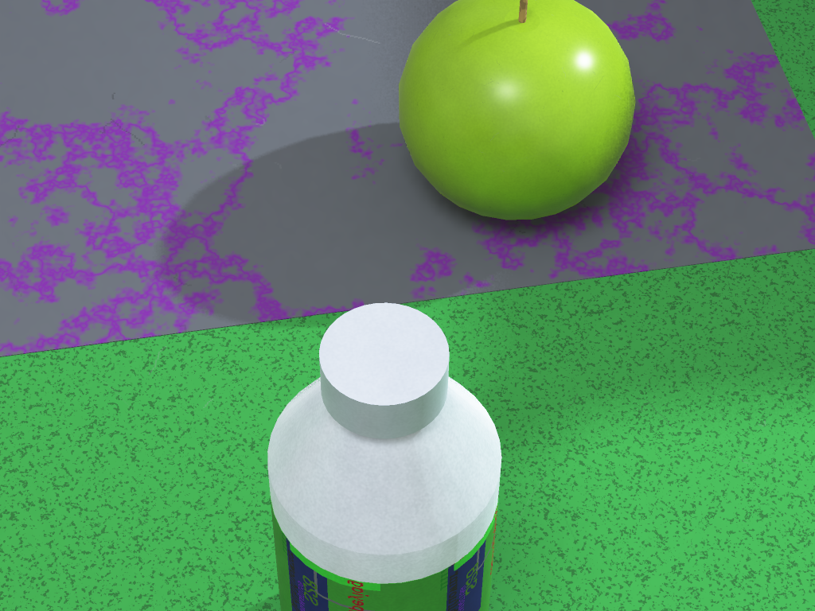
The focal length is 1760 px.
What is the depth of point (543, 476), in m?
0.544
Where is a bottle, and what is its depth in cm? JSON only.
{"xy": [384, 475], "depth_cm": 41.1}
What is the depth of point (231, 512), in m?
0.535
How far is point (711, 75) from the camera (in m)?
0.659
